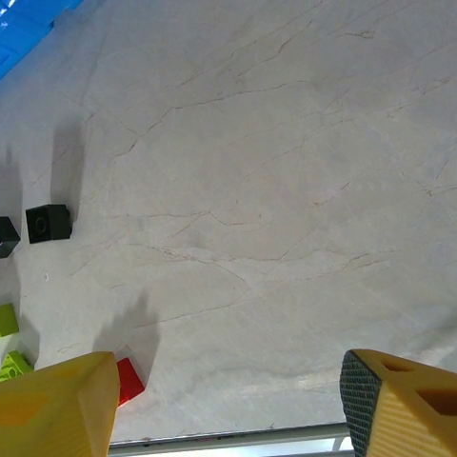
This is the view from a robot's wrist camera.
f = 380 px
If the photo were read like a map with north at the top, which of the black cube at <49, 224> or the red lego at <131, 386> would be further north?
the black cube
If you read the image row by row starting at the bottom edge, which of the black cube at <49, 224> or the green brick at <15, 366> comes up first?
the green brick
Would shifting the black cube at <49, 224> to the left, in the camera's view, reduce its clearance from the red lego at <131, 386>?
no
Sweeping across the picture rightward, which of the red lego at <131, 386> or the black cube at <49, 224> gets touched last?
the red lego
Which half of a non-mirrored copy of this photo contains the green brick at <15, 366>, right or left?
left
